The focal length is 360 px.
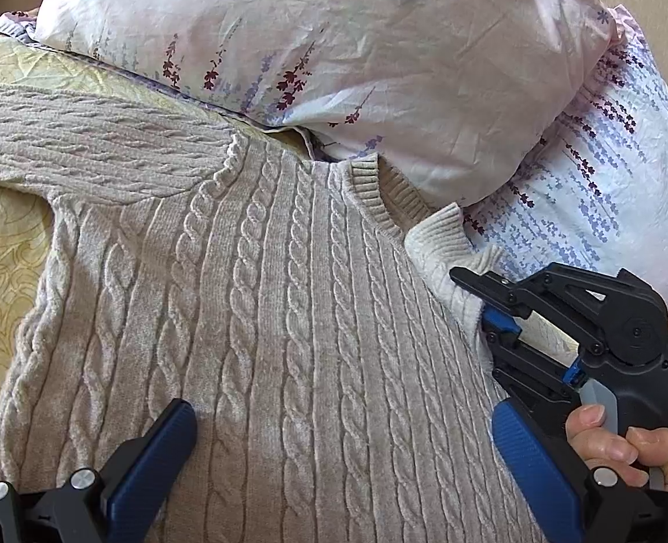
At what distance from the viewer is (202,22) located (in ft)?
0.672

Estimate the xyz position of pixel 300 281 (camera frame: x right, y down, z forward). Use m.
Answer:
(-0.018, 0.005, 0.184)

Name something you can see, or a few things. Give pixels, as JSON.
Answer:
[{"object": "beige cable-knit sweater", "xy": [289, 344]}]

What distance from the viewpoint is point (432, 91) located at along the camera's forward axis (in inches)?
10.06

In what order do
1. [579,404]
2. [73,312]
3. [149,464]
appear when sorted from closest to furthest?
1. [149,464]
2. [73,312]
3. [579,404]

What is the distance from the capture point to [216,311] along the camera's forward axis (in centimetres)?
13.8

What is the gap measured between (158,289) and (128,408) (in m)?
0.049

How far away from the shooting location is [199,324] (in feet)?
0.421

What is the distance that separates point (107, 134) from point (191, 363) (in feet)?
0.507

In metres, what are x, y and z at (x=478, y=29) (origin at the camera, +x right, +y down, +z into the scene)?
(0.111, -0.196, 0.218)

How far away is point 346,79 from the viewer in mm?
246

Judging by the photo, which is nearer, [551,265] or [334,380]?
[334,380]

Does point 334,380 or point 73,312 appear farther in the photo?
point 334,380

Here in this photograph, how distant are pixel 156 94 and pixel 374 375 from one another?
0.277m

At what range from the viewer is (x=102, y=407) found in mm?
87

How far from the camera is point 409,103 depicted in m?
0.260

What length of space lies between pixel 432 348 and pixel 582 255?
0.948 ft

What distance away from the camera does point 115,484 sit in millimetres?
59
